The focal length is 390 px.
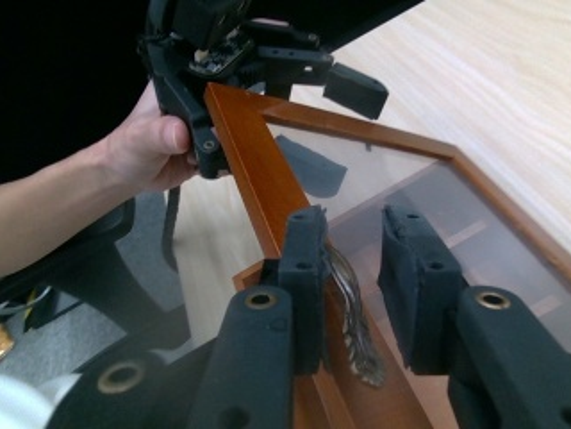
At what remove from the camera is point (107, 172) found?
0.942 ft

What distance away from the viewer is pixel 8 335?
1609 millimetres

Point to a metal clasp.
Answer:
(352, 322)

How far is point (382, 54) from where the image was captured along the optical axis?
484mm

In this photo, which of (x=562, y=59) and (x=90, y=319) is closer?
(x=562, y=59)

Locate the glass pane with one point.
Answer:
[441,215]

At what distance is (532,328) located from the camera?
59 mm

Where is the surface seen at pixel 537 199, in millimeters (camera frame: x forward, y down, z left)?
(298, -12, -206)

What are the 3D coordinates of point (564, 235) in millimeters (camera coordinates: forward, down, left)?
(275, 16, -211)

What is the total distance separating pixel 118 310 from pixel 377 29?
1.756 feet

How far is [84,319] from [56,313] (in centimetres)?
12.4

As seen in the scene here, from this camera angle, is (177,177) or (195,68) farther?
(177,177)

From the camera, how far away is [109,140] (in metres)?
0.272

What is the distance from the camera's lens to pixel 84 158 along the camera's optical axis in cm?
29.4

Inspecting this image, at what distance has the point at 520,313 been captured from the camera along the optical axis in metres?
0.063

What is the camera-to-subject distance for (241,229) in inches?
16.01

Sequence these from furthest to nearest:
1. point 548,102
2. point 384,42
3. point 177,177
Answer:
1. point 384,42
2. point 548,102
3. point 177,177

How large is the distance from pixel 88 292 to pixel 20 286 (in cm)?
7.8

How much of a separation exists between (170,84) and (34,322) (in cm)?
168.9
